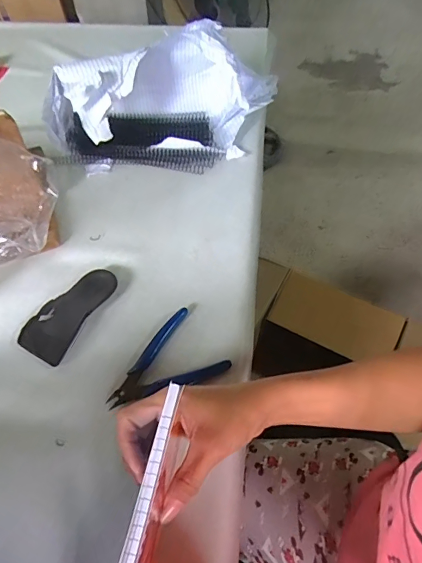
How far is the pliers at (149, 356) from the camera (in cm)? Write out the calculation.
Edge pixels: (107, 402), (231, 363)
Real size across the line of sight ≈ 13.4 cm
Size in pixels = √((231 - 107)² + (402 - 363)²) = 130 px
Focal length ≈ 410 px
Depth = focal length · real size / size in pixels = 410 · 13.4 / 130 = 42.3 cm
